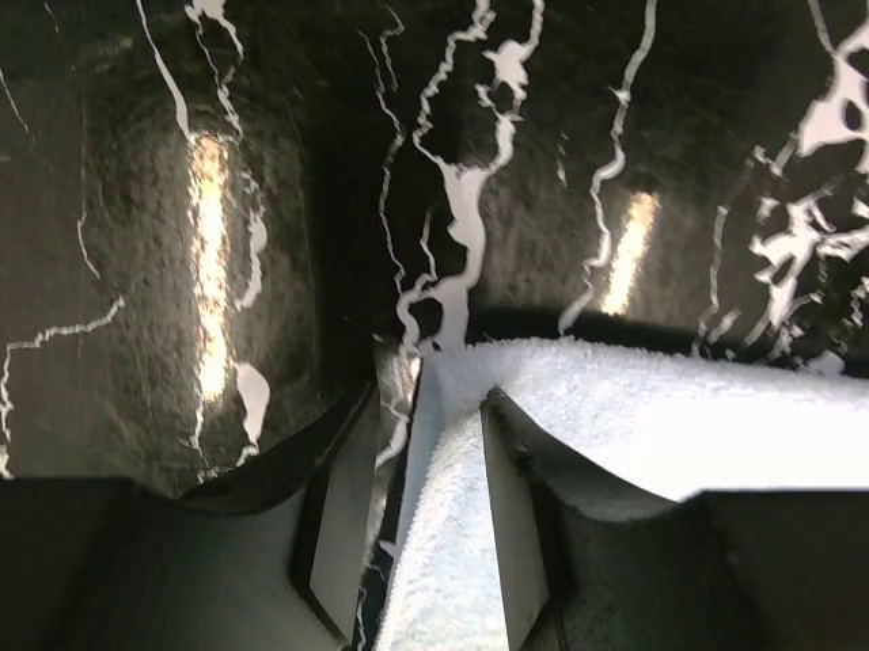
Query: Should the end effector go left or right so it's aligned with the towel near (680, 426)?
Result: right
